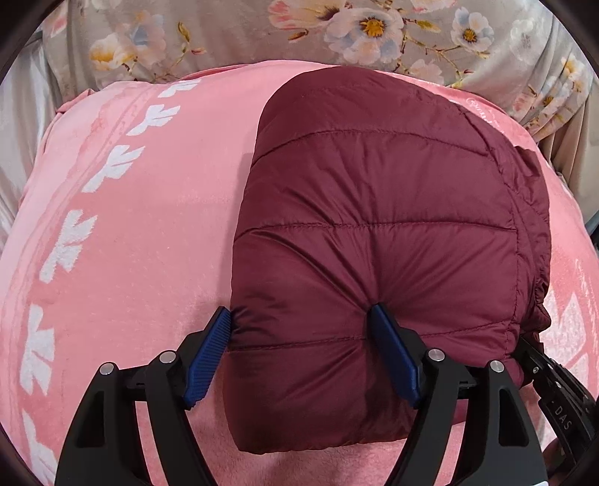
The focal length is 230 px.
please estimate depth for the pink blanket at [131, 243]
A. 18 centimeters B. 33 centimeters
A

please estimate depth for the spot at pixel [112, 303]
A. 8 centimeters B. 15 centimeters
B

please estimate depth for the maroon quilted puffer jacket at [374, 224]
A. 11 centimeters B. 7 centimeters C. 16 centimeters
A

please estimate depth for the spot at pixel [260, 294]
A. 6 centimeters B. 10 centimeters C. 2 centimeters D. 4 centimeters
B

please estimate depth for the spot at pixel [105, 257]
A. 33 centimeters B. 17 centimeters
B

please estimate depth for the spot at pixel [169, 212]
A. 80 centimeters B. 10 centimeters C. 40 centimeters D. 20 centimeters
D

